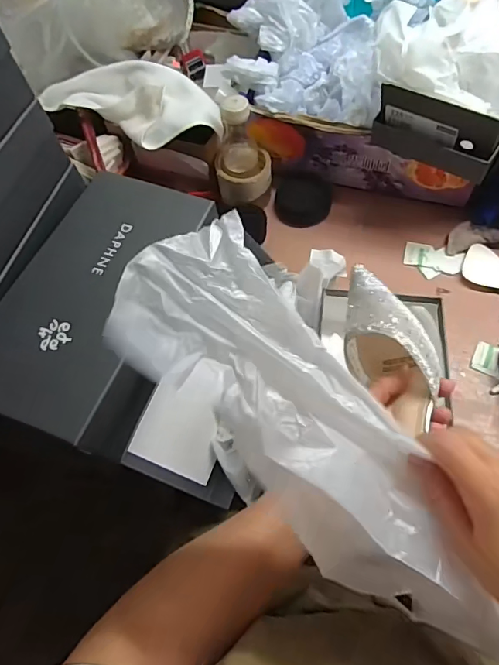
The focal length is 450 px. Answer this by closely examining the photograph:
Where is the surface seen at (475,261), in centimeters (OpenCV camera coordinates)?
(35.3, -11.2, 66.7)

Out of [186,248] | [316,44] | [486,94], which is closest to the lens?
[186,248]

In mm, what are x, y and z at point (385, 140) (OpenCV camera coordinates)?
(196, -276, 607)

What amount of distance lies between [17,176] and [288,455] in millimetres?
433

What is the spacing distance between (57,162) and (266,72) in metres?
0.332

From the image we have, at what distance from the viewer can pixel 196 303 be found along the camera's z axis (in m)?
0.257

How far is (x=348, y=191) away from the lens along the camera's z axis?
739mm

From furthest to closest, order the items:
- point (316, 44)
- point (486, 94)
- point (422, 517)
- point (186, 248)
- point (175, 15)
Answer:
point (175, 15) → point (316, 44) → point (486, 94) → point (422, 517) → point (186, 248)

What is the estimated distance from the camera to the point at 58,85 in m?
0.714

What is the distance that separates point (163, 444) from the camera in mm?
559

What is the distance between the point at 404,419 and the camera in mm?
383

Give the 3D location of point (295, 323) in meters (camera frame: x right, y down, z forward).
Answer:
(0.028, -0.006, 0.258)

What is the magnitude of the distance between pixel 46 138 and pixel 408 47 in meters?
0.433

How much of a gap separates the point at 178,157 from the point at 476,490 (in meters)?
0.647

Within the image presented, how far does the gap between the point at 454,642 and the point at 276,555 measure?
0.479 ft

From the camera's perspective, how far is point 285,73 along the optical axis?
0.680 metres

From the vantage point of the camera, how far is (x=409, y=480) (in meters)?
0.302

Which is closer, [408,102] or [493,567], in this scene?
[493,567]

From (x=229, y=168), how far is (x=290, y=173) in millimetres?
104

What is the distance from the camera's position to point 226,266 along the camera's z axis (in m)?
0.264

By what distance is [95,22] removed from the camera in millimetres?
715

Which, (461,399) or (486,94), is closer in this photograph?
(486,94)

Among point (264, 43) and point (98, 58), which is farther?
point (98, 58)
